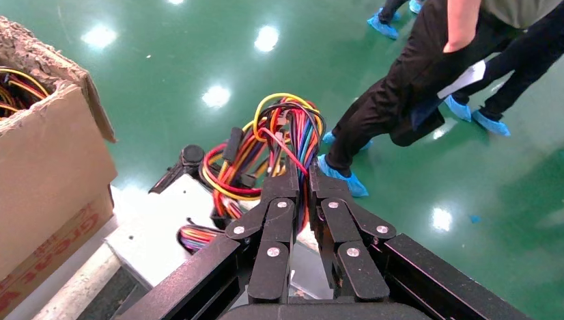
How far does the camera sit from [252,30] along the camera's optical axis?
6.297 ft

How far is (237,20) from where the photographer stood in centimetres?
192.6

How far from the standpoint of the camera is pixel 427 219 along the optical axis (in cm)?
151.7

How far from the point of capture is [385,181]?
156.3cm

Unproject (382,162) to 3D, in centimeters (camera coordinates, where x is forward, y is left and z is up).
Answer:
(163.2, -54.9, -1.3)

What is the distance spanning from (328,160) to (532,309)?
1.22 meters

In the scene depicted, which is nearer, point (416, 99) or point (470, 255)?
point (416, 99)

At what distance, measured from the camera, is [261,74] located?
1723mm

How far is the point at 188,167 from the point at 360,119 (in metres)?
1.02

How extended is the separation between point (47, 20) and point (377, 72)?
6.379ft

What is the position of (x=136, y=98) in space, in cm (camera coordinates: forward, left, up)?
(135.5, 66.2, 28.2)

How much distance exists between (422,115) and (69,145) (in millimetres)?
1124

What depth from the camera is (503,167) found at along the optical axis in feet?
6.47

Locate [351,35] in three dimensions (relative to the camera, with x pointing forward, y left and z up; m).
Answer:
(2.303, -0.535, 0.962)

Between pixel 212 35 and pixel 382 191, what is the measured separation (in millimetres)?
1315

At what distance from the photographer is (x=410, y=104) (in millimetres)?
1119

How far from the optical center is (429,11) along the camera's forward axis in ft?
3.06

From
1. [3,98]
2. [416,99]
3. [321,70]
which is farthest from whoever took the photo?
[321,70]

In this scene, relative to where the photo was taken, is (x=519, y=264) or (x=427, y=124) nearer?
(x=427, y=124)

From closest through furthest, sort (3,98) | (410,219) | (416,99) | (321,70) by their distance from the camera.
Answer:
(3,98)
(416,99)
(410,219)
(321,70)

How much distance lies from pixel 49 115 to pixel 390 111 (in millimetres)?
1113

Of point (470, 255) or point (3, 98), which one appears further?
point (470, 255)

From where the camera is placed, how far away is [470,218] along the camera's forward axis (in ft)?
5.30
